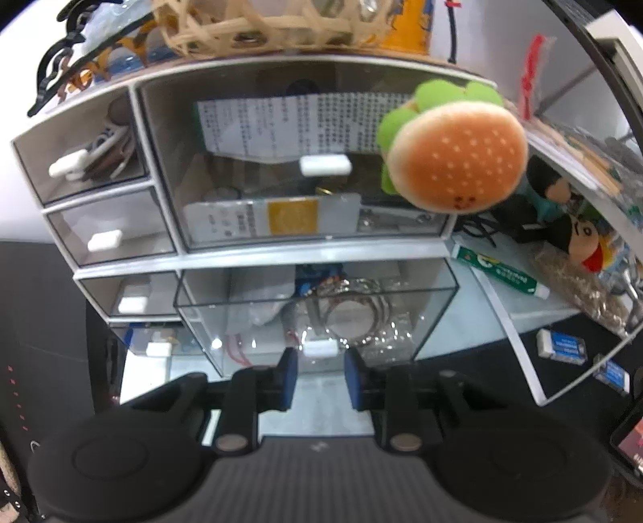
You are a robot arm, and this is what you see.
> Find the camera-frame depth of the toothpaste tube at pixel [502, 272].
26.4 cm.
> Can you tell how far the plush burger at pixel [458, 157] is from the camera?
8.6 cm.
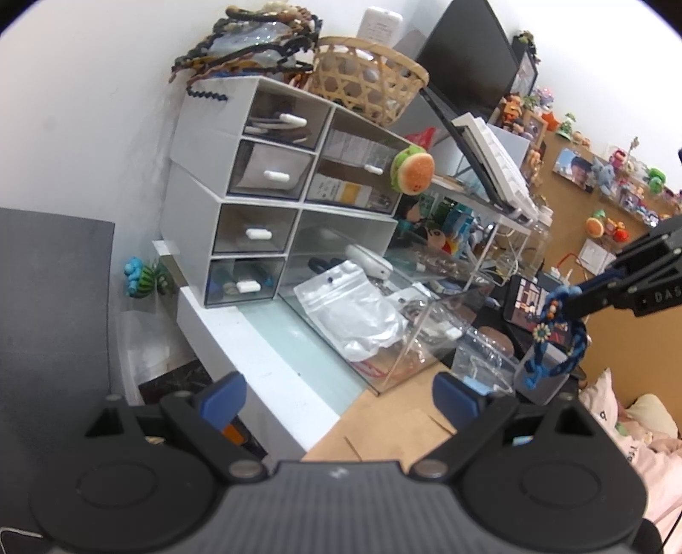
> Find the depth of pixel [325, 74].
23.0 cm.
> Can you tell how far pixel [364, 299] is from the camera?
28.7 cm.
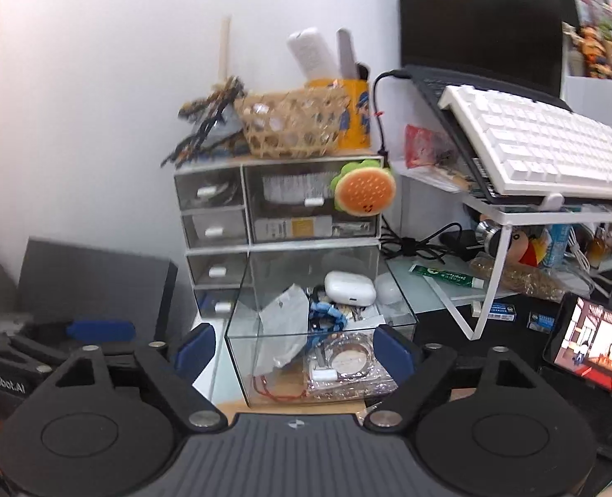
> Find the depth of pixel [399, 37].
33.5 cm.
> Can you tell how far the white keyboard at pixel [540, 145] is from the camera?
23.3 cm.
